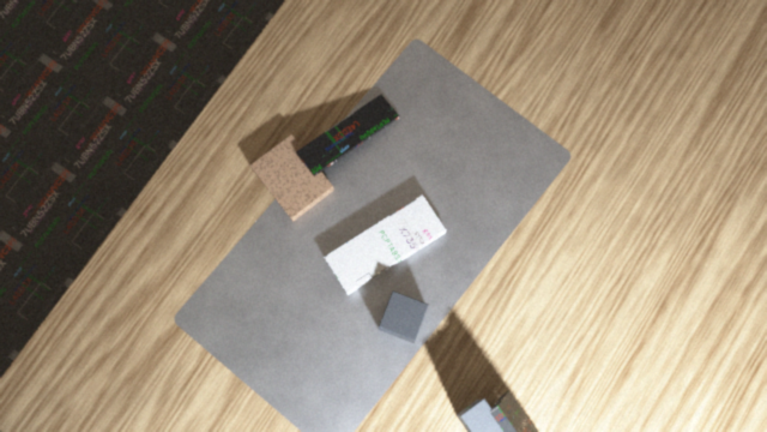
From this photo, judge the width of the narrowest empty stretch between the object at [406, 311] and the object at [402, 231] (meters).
0.034
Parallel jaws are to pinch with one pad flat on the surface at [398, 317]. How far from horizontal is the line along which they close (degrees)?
90
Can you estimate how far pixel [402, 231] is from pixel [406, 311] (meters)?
0.120
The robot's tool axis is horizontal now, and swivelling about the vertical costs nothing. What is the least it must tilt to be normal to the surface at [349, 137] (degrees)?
81
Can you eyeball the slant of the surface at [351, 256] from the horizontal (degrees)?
0
